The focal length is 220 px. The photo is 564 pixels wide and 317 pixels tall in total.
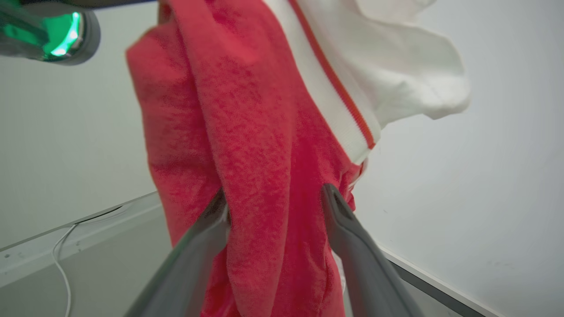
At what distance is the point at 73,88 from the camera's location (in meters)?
0.448

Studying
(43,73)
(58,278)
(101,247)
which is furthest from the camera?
(101,247)

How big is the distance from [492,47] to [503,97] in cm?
8.9

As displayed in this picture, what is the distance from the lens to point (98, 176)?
0.583 meters

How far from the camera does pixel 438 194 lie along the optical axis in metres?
0.507

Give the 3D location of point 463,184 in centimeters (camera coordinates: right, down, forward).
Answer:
(40.0, 2.0, 45.7)

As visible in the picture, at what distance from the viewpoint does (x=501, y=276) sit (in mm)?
408

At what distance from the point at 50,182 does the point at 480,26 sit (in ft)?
3.143

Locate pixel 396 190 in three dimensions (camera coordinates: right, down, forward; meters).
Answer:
(0.312, 0.042, 0.576)

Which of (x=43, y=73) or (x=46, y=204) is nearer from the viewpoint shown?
(x=43, y=73)

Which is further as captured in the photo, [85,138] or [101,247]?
[101,247]

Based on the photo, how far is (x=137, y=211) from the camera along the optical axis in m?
0.706

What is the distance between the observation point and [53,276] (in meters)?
0.485

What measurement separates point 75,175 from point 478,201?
95.1 cm

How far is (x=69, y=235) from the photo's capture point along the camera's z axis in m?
0.580

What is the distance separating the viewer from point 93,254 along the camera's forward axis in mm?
578

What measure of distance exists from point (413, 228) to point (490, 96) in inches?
13.37
